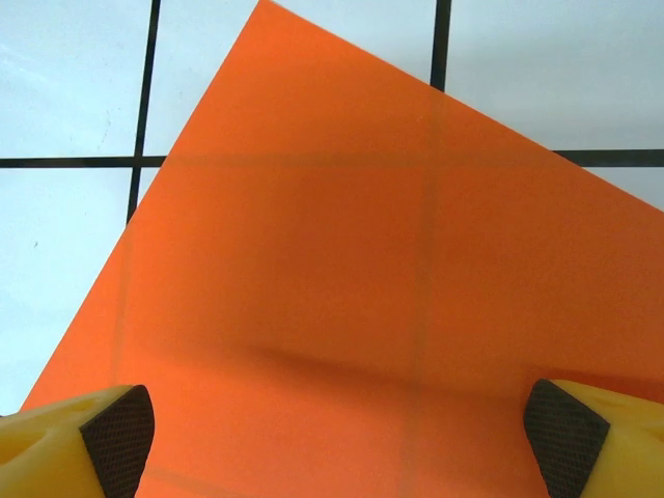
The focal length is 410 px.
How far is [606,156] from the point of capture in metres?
0.093

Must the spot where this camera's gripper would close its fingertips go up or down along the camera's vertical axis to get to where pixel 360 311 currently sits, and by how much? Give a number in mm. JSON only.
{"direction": "up", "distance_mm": 19}

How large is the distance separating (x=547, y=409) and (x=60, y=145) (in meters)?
0.181

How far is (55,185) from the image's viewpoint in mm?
156

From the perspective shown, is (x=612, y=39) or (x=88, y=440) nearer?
(x=88, y=440)

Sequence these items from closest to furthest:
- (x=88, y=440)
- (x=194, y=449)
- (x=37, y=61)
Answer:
(x=88, y=440)
(x=194, y=449)
(x=37, y=61)

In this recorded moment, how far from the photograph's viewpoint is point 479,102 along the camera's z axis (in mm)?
104

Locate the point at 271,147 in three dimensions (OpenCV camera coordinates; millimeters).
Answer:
(-18, -32, 124)

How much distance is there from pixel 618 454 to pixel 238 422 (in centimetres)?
9.5

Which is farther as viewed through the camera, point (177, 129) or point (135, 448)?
point (177, 129)

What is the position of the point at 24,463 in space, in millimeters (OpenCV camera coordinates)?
(-46, 31, 61)

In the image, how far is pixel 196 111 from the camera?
0.134m

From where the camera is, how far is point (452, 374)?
0.334ft

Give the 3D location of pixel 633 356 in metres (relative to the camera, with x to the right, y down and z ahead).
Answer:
(0.066, 0.023, 0.089)

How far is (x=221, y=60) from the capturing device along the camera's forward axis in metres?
0.132

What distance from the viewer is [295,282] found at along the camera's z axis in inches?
4.65

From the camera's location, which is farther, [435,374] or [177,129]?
[177,129]

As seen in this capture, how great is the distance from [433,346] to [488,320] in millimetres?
15

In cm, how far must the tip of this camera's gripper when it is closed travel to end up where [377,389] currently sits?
1.8

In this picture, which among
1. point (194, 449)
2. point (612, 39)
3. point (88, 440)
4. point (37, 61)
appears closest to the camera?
point (88, 440)

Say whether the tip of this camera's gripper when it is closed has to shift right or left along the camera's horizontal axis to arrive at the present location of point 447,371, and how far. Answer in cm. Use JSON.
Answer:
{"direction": "right", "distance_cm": 2.7}

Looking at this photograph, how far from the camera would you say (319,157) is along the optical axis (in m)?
0.118

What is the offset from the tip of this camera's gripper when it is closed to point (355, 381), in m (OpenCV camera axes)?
(0.004, 0.000, 0.017)

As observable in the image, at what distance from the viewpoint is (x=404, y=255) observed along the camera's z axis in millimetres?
108

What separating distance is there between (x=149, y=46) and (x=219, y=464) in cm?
14.2

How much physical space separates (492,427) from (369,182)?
6.9 centimetres

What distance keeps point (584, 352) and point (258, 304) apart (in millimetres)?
85
